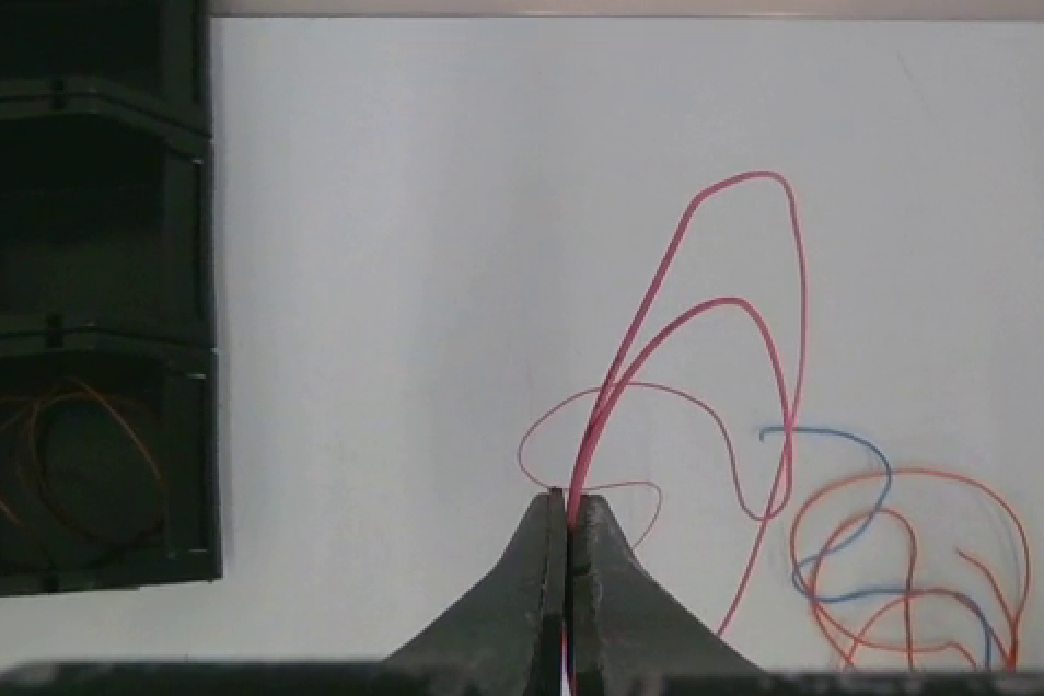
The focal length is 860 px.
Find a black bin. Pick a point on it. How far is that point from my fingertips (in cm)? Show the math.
Where the fingertips would meet: at (570, 509), depth ≈ 14.9 cm
Black bin: at (44, 465), depth ≈ 46.6 cm
Forward = object depth - fingertip depth = 46.6 - 14.9 = 31.7 cm
Right of the fingertips ≈ -29.3 cm
Down from the fingertips ≈ 1.4 cm
Straight-line distance = sqrt(forward^2 + right^2 + down^2) = sqrt(31.7^2 + (-29.3)^2 + 1.4^2) = 43.2 cm
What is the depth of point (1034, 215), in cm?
52.7
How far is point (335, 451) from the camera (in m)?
0.478
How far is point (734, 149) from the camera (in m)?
0.524
